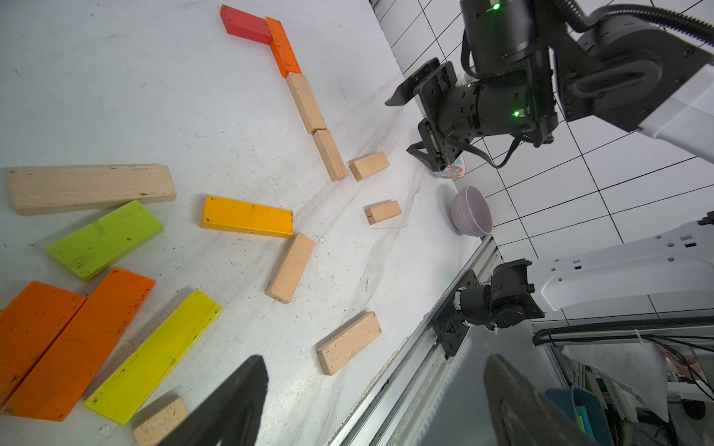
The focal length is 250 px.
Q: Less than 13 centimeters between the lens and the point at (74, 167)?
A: No.
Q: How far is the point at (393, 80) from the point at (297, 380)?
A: Around 62.6 centimeters.
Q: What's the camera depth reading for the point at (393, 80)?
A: It's roughly 62.8 centimeters from the lens.
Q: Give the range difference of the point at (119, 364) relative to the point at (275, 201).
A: -12.5 centimeters, approximately.
